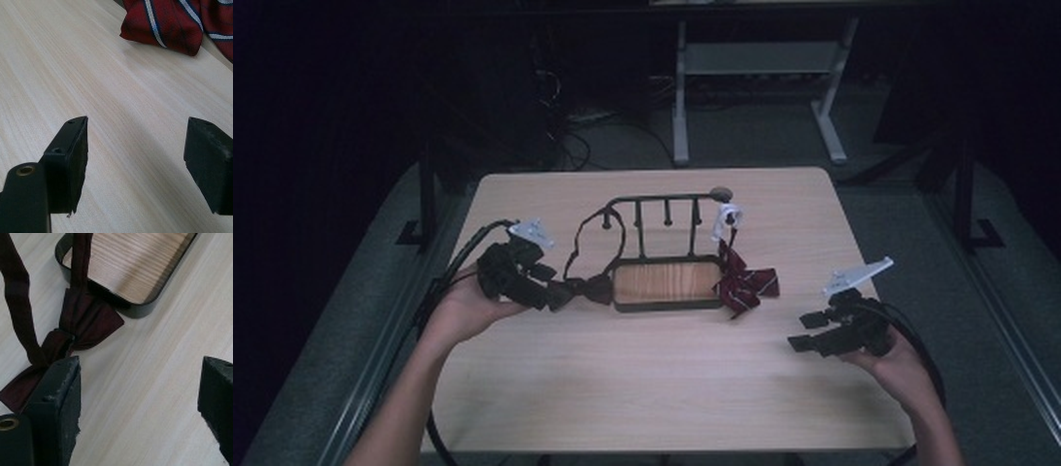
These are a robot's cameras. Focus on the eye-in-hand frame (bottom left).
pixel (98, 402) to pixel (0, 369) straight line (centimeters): 9.0
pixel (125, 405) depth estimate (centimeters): 22.4
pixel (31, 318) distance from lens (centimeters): 14.8
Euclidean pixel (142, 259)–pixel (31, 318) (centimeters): 14.5
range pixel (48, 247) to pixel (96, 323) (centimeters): 9.8
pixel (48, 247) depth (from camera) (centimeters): 26.6
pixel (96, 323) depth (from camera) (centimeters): 23.2
